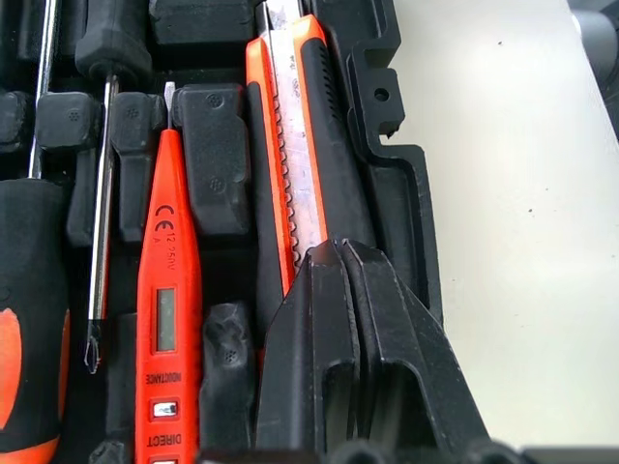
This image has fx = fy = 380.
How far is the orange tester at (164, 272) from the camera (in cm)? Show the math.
True size ≈ 1.6 cm
Endpoints: (139, 272), (200, 273)
Size in the image = sqrt((200 - 139)^2 + (273 - 272)^2) = 61 px
Distance = focal length * true size / size in the image = 380 * 1.6 / 61 = 10.0 cm
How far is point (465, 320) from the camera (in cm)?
13.1
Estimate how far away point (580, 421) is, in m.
0.12
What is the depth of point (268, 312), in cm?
10.9
